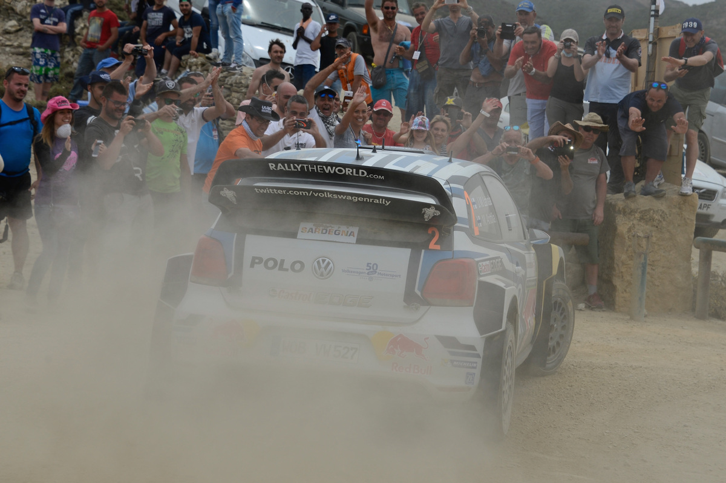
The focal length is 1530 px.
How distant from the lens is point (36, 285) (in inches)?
587

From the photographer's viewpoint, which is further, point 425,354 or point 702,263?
point 702,263

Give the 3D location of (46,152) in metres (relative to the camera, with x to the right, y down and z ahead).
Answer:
(-3.03, -0.86, 14.65)

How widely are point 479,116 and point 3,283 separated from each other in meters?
5.83

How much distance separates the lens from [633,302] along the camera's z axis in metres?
19.0

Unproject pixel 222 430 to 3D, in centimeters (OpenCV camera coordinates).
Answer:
(-81, 109, 883)

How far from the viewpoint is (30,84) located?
33781mm

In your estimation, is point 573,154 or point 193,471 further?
point 573,154

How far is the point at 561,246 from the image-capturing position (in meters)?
19.0

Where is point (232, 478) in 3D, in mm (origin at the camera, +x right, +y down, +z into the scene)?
(-655, 1191, 7687)

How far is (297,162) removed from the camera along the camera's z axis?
348 inches

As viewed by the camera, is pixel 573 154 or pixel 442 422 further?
pixel 573 154

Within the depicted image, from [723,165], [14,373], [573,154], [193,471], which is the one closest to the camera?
[193,471]

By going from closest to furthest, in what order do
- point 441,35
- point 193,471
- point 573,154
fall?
point 193,471, point 573,154, point 441,35

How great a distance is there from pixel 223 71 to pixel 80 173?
14154 millimetres

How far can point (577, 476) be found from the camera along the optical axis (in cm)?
870

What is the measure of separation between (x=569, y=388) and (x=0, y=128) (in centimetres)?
635

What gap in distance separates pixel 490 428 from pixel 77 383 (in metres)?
3.33

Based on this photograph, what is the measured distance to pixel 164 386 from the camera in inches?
351

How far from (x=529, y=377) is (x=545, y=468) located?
4.36 meters

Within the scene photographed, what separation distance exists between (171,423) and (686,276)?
41.2 feet

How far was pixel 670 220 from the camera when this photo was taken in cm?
1997

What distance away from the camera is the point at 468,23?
22.3m
